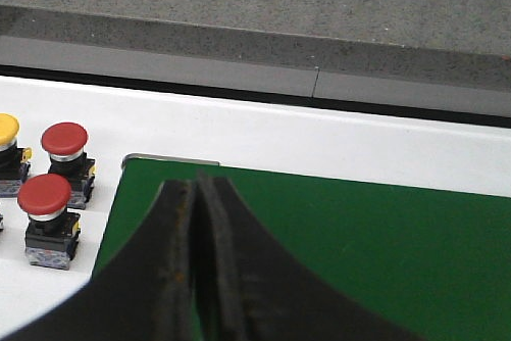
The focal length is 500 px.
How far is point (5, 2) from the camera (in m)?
0.554
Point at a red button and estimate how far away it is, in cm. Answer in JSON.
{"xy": [45, 193], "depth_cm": 36.8}
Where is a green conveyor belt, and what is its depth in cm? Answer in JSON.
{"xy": [426, 257], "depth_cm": 34.4}
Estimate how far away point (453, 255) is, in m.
0.346
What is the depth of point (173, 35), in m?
0.547
